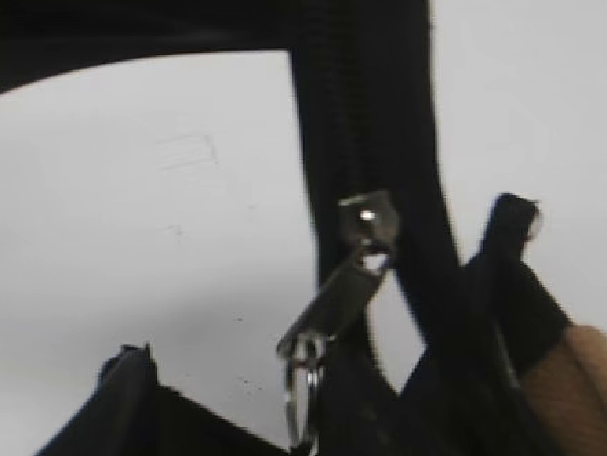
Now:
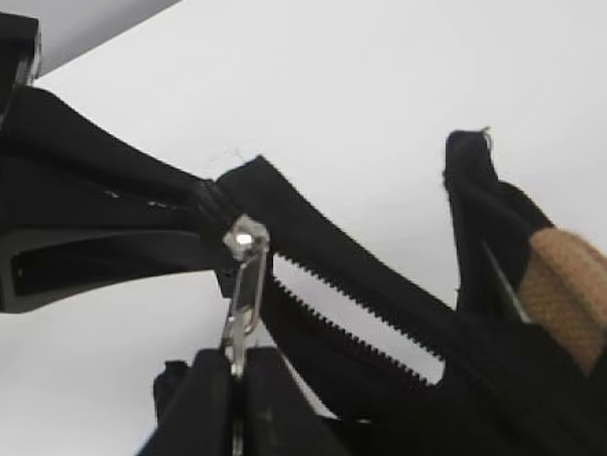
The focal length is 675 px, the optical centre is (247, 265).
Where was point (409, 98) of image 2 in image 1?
hidden
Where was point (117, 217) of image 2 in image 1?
moved
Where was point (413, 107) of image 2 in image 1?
hidden
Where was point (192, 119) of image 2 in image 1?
[171, 92]
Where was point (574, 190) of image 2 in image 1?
hidden
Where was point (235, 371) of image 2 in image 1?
on the gripper
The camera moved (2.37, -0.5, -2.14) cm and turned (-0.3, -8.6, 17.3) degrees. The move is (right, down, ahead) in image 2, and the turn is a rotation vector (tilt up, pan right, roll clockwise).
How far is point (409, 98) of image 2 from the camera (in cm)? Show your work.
Same point in image 1: hidden, so can't triangulate
Estimated depth ≈ 42.3 cm
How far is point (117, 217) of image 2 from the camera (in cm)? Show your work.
Same point in image 1: it moved, so can't triangulate
Estimated depth ≈ 17.4 cm
